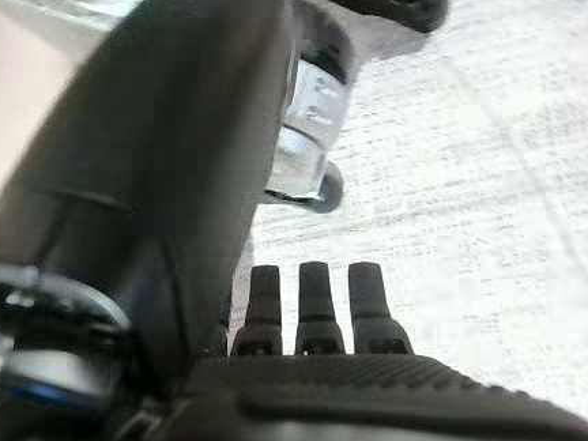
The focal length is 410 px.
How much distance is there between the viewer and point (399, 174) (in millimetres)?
687

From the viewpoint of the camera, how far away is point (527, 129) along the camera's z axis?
2.214 feet

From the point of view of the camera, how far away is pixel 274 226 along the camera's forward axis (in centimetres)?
69.3

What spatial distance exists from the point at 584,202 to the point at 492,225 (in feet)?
0.428

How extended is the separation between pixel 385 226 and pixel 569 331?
12.30 inches

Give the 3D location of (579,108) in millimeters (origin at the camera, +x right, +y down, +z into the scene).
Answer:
(417, -163, 671)

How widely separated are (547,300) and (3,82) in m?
0.737

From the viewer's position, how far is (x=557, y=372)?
657 mm

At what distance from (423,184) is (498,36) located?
24.3 cm

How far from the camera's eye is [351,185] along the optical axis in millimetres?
691

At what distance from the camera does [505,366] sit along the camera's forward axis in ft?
2.173

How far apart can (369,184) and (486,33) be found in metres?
0.280

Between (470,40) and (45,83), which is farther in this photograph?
(470,40)

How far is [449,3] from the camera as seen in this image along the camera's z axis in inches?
27.28

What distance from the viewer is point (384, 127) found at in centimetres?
69.2

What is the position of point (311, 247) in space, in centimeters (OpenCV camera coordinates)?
(2.8, 4.4, 68.7)

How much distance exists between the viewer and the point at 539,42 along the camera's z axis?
680 millimetres

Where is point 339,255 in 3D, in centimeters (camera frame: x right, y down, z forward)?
(7.4, 5.7, 68.4)

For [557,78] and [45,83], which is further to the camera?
[557,78]

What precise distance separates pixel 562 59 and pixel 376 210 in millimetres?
343
